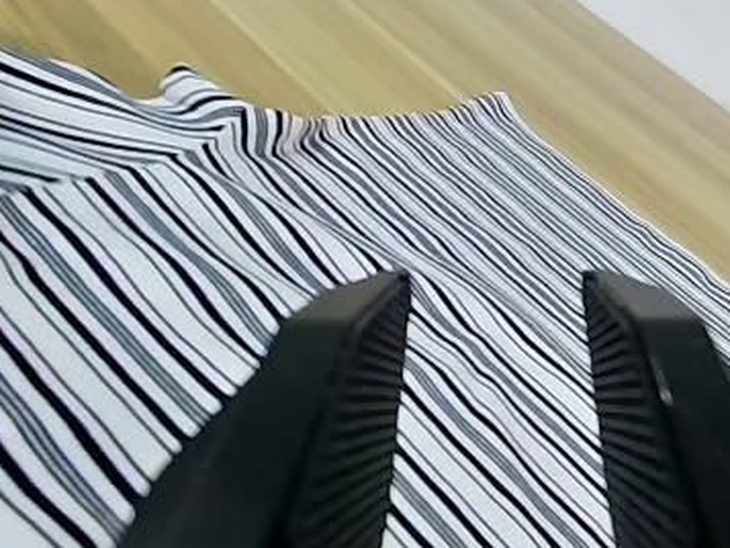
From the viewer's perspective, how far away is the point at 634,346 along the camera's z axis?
0.228 feet

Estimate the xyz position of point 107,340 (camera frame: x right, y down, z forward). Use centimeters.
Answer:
(-7.8, 2.0, 20.0)

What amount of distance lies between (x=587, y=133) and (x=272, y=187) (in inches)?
11.14

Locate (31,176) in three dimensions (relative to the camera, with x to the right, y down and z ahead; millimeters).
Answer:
(-116, -35, 232)

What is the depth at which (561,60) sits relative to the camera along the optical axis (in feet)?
1.746

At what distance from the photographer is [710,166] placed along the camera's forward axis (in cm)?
49.8

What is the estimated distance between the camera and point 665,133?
513mm

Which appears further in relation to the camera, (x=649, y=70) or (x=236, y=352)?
(x=649, y=70)

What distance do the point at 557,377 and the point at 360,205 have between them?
0.120 m

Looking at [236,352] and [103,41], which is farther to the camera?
[103,41]

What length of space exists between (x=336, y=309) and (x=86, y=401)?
0.441 feet

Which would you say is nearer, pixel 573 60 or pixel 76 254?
pixel 76 254

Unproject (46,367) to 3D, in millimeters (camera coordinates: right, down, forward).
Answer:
(-90, 26, 189)

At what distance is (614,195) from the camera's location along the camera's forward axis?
405mm

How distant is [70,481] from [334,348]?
0.132m

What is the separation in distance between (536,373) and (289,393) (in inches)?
8.44

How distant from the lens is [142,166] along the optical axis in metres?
0.256

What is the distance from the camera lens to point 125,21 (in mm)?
331

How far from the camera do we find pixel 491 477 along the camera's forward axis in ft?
0.722

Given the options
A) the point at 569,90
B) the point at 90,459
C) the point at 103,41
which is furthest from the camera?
the point at 569,90

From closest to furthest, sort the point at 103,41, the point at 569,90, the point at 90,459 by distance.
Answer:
the point at 90,459, the point at 103,41, the point at 569,90

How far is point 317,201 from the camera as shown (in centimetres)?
28.4

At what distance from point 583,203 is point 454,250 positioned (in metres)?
0.126
